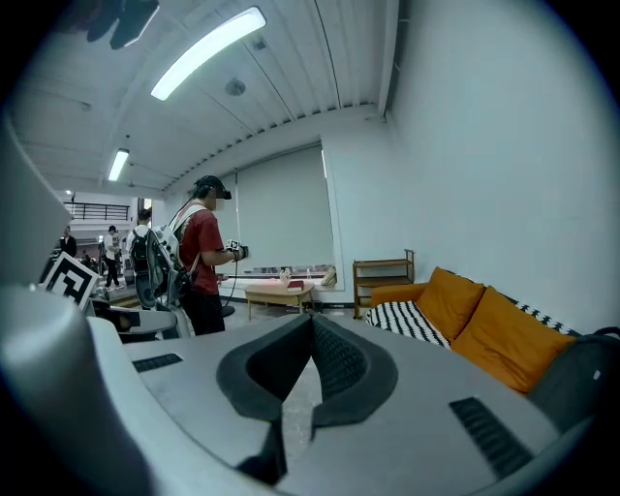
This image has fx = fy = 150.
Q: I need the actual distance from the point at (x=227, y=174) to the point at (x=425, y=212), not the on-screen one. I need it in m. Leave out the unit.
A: 3.65
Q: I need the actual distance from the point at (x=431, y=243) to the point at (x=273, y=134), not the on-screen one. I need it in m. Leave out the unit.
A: 2.82
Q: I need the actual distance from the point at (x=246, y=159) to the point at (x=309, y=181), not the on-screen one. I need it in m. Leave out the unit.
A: 1.35
